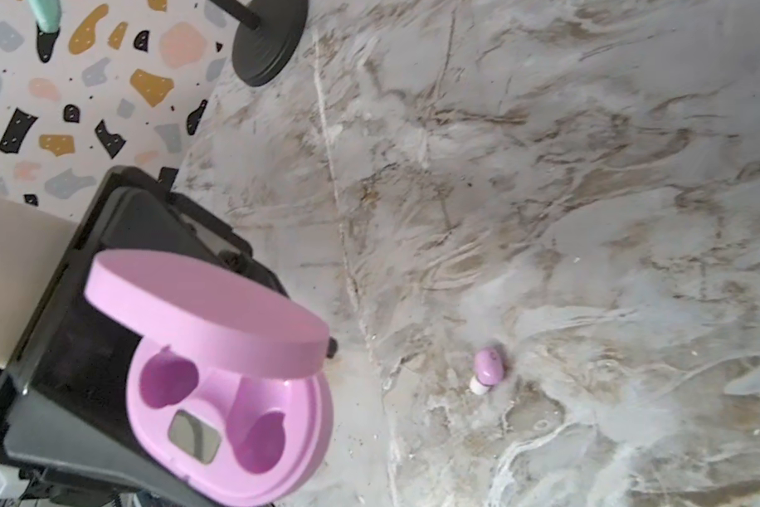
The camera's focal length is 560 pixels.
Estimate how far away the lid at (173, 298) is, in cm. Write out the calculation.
True size ≈ 5.4 cm
Endpoints: (93, 262), (322, 365)
Size in pixels = √((322 − 93)² + (365 − 262)²) = 251 px
Depth = focal length × true size / size in pixels = 560 × 5.4 / 251 = 12.0 cm
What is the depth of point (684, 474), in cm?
26.7
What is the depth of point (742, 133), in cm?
28.4
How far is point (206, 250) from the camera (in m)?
0.166
